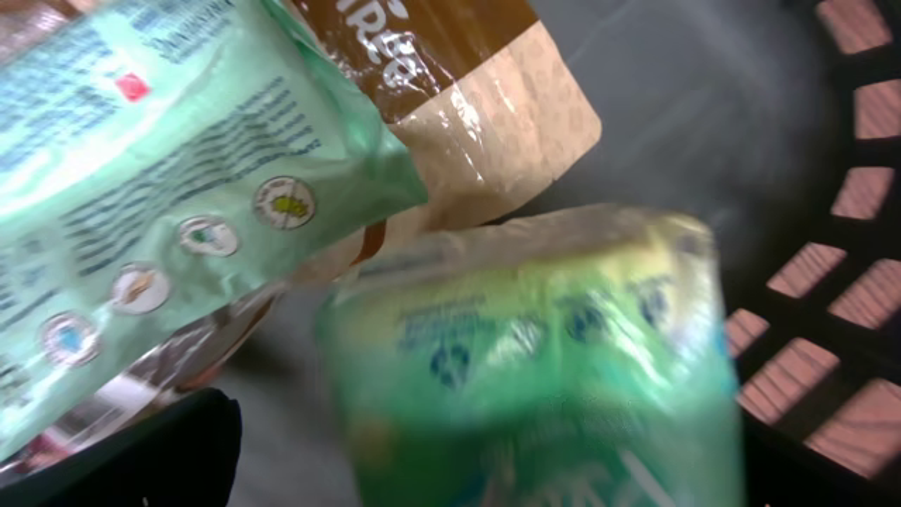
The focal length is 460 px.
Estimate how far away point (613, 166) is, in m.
0.16
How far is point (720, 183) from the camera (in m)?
0.16
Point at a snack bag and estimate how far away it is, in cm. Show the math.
Pixel: (530, 373)
Edge pixels: (323, 356), (725, 356)
Apparent span = 725 - 323 = 402 px
Actual span: about 5.0 cm
Distance from the camera = focal length * actual span / apparent span = 460 * 5.0 / 402 = 5.7 cm
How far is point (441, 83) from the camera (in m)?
0.13
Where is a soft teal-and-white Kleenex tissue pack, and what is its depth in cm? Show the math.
Pixel: (202, 155)
Edge pixels: (43, 42), (208, 312)
Apparent span = sqrt((208 - 43)^2 + (312 - 42)^2) = 316 px
Actual span: about 7.0 cm
Distance from the camera = focal length * actual span / apparent span = 460 * 7.0 / 316 = 10.2 cm
